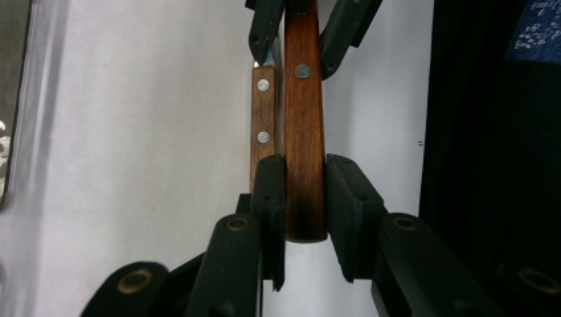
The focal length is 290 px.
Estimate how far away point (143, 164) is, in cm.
16.6
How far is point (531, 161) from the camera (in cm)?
14.0
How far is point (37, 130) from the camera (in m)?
0.18
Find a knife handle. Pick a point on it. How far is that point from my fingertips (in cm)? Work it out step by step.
Where the fingertips would meet: pixel (306, 174), depth ≈ 11.2 cm
Knife handle: pixel (302, 134), depth ≈ 8.8 cm
Ahead = object depth - fingertip depth = 8.8 - 11.2 = -2.4 cm
Right of the fingertips ≈ -0.4 cm
Down from the fingertips ≈ -1.4 cm
Straight-line distance = sqrt(ahead^2 + right^2 + down^2) = sqrt((-2.4)^2 + (-0.4)^2 + (-1.4)^2) = 2.8 cm
